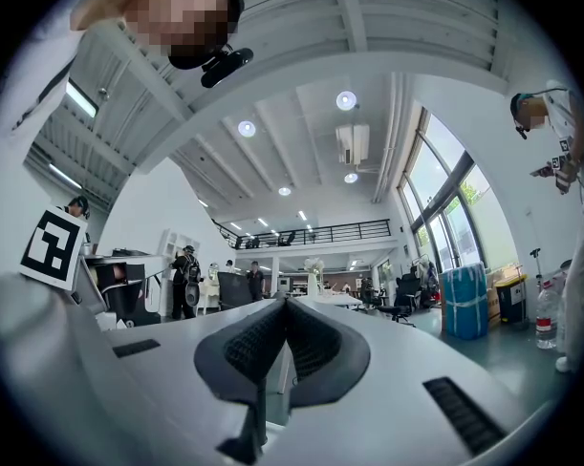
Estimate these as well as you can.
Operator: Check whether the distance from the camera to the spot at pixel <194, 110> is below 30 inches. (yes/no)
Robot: no
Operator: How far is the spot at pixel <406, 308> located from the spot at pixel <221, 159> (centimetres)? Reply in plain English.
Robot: Straight-line distance, the spot at pixel <406, 308> to the spot at pixel <221, 159>: 712.9 centimetres.
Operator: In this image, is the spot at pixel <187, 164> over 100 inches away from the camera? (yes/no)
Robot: yes
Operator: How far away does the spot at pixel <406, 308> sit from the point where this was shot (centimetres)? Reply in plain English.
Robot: In camera coordinates, the spot at pixel <406, 308> has a depth of 173.4 centimetres.
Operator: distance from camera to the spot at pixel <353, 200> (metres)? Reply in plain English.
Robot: From where the picture was taken, the spot at pixel <353, 200> is about 5.931 metres away.
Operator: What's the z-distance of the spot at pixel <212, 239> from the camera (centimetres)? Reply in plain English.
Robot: The spot at pixel <212, 239> lies at roughly 410.0 centimetres from the camera.
